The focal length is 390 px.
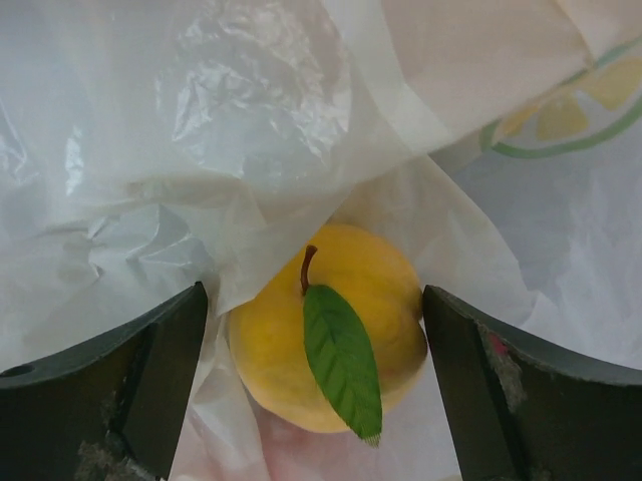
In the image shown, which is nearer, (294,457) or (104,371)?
(104,371)

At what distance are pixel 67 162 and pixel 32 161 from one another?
0.048ft

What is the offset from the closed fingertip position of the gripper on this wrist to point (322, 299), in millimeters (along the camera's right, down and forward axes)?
(3, -3, -27)

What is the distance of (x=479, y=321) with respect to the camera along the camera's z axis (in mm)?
105

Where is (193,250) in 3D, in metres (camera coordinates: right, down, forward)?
(-0.048, 0.003, 0.149)

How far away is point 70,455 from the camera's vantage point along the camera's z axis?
6.9cm

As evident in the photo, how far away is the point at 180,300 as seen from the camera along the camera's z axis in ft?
0.418

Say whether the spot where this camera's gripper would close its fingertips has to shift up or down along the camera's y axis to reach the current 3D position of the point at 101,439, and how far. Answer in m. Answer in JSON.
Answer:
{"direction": "down", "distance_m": 0.019}

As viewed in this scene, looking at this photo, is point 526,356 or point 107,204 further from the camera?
point 107,204

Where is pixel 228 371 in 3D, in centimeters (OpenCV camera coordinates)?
(-3.8, 5.4, 16.2)

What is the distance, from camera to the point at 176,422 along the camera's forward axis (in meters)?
0.118

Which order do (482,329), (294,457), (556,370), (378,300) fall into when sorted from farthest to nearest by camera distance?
(294,457)
(378,300)
(482,329)
(556,370)

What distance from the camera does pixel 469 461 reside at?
0.105 metres

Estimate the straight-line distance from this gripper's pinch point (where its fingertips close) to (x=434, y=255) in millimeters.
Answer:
60

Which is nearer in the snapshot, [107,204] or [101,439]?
[101,439]

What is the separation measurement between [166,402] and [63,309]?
7.7 centimetres

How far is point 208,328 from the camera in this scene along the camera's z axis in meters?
0.150

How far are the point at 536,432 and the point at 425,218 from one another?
0.359ft

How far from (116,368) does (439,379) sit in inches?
3.81

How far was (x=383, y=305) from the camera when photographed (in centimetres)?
13.1

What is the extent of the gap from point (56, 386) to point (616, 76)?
20.3 cm

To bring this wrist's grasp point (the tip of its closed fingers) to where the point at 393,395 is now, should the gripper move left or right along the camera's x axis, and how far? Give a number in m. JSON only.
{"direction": "right", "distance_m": 0.027}

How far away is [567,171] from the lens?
0.578 ft

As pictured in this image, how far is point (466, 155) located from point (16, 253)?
188 millimetres

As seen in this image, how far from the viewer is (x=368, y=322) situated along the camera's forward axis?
12.8 cm

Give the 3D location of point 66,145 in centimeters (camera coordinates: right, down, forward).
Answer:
(-9.1, -3.5, 14.0)

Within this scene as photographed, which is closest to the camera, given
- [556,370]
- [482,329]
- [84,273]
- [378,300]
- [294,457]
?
[556,370]
